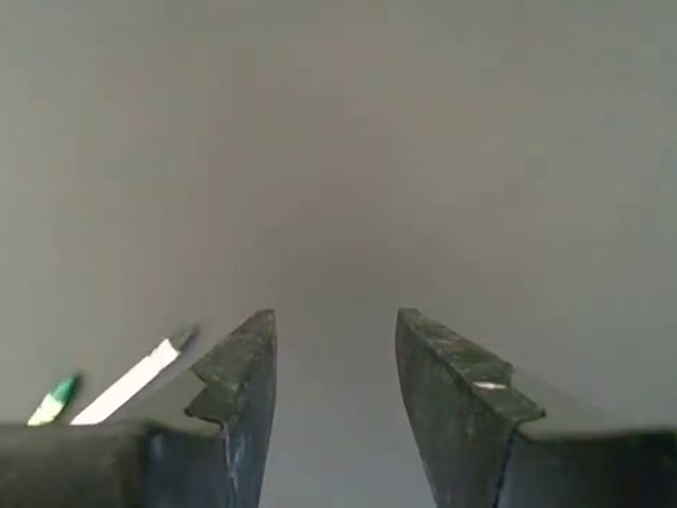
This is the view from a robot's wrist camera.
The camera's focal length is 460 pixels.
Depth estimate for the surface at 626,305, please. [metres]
0.183 metres.
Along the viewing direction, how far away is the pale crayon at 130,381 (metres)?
0.199 metres.
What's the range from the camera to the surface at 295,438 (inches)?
7.7 inches.
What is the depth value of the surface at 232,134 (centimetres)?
19.3 centimetres.
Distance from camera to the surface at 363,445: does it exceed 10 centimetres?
Yes.
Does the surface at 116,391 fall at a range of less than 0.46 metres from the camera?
Yes.
